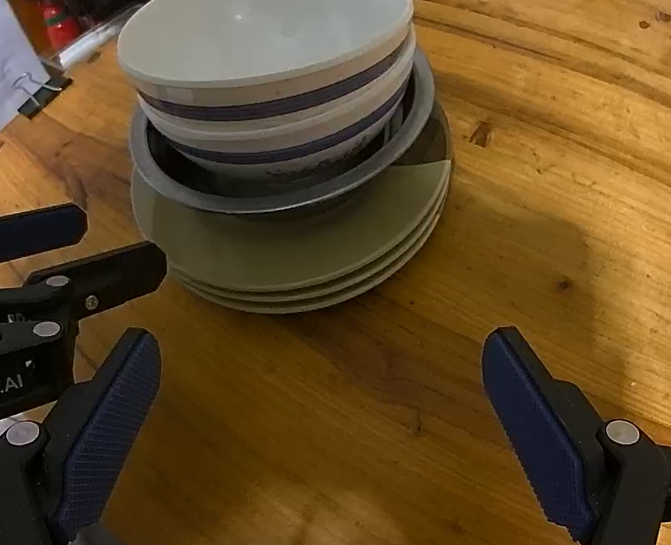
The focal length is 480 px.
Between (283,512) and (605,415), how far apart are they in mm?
126

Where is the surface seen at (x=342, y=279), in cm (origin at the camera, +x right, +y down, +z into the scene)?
(0.2, 0.3, 17.8)

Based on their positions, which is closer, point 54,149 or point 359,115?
point 359,115

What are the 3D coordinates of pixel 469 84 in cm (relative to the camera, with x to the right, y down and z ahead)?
(8.1, -10.9, 26.1)

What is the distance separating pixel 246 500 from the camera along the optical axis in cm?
16.5

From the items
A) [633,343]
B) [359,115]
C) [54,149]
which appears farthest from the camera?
[54,149]

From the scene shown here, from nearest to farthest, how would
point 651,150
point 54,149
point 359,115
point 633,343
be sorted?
point 359,115 < point 633,343 < point 651,150 < point 54,149

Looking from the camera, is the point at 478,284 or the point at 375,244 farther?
the point at 478,284

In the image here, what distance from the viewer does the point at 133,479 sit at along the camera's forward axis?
0.565ft

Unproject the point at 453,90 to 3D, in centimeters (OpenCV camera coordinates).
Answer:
(7.0, -10.5, 26.0)

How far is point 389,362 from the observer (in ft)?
0.611

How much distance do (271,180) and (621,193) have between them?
0.172 metres

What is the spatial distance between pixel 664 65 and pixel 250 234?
11.63 inches

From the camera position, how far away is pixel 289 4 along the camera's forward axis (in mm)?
183

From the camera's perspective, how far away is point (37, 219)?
0.175m

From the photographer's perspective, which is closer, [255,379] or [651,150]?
[255,379]

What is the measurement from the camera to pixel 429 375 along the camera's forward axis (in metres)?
0.181

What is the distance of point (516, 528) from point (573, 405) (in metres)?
0.092

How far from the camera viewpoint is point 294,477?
168 mm

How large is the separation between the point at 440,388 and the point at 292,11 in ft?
0.546

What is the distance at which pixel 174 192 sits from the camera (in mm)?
162

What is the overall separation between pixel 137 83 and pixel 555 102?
0.225 metres

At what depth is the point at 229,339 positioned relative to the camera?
200 millimetres
